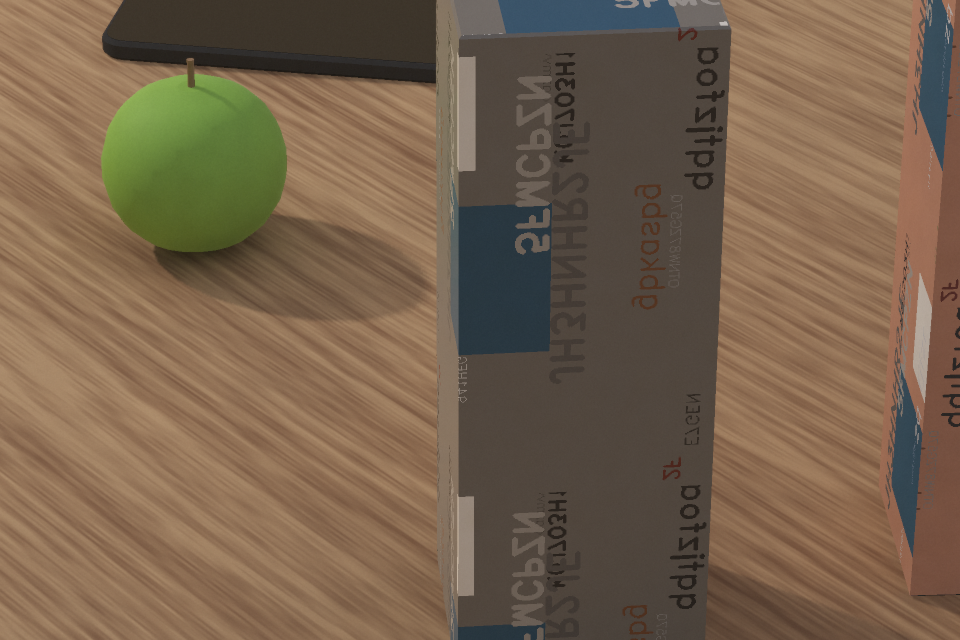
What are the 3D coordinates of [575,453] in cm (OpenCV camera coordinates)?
(2.6, 3.7, 95.8)

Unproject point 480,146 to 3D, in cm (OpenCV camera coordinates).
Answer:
(0.0, -4.5, 90.9)

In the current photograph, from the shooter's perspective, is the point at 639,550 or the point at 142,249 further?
the point at 142,249

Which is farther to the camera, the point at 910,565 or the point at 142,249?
the point at 142,249

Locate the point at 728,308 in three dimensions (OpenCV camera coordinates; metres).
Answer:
(0.085, -0.004, 1.189)

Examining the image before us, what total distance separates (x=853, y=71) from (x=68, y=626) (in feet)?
1.522

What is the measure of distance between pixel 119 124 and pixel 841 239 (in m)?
0.257

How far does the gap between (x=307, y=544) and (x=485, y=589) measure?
9.9cm

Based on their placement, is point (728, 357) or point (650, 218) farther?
point (728, 357)

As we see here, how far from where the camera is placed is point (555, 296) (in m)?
0.933

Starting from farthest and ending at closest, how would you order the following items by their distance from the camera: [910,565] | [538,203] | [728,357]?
[728,357], [910,565], [538,203]

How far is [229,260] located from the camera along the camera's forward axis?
1.217 metres

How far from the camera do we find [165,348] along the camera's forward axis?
1.163 metres

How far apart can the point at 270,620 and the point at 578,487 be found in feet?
0.379

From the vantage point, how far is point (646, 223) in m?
0.925

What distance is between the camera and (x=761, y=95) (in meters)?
1.334

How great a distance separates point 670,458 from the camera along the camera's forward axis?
3.155 ft

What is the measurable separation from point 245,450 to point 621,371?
7.80 inches

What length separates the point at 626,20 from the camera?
0.902 meters

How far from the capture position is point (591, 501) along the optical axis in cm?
96.6

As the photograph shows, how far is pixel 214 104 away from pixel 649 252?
0.993 feet

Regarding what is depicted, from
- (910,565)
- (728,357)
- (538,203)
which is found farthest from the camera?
(728,357)

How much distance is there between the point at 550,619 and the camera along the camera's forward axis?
984 millimetres
